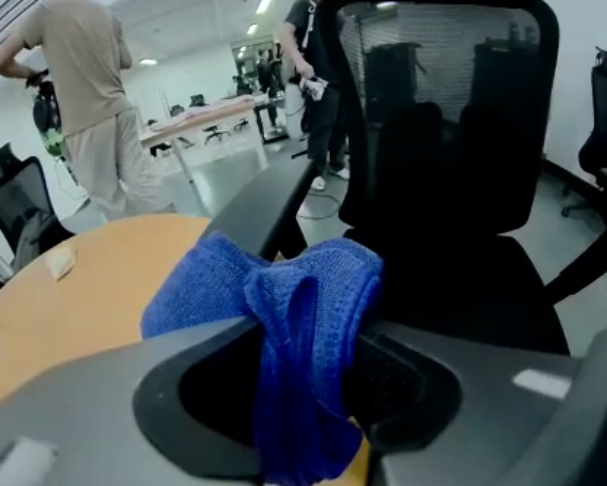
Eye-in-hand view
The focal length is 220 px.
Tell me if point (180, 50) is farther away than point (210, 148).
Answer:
yes
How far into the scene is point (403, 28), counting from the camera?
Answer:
0.28 m
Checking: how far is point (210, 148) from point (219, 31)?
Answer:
3.29 m
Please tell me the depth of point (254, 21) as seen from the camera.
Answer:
3.43 m
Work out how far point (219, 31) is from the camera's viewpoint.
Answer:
3.54 m
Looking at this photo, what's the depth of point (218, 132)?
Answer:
4.42 m
